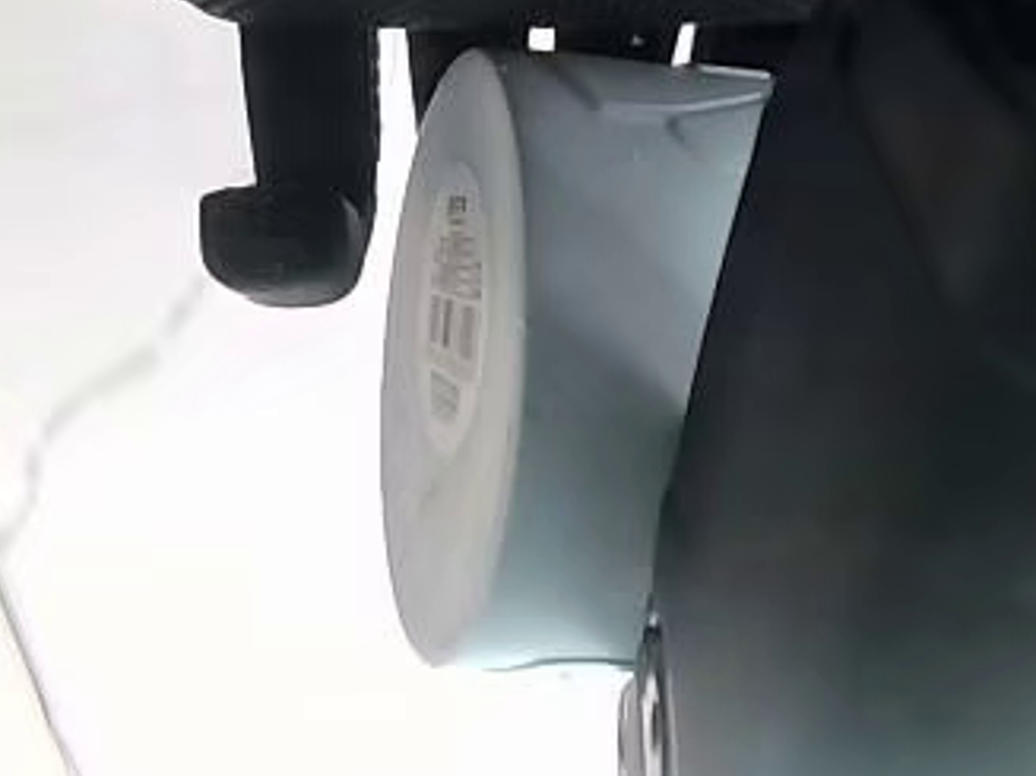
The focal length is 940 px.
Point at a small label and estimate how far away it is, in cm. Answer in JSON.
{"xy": [451, 302], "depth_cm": 9.8}
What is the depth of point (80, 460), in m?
0.61
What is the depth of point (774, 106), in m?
0.06
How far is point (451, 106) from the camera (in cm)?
10.1
